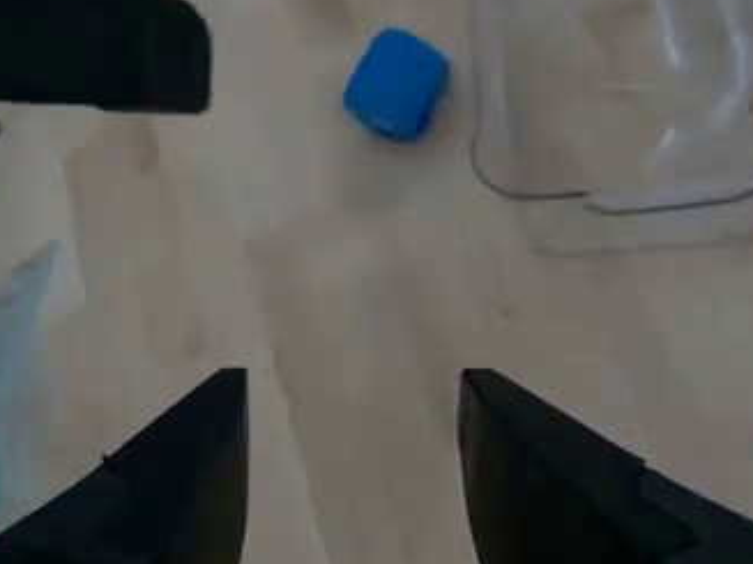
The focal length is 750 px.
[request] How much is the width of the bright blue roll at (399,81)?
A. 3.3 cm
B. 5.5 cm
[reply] B. 5.5 cm
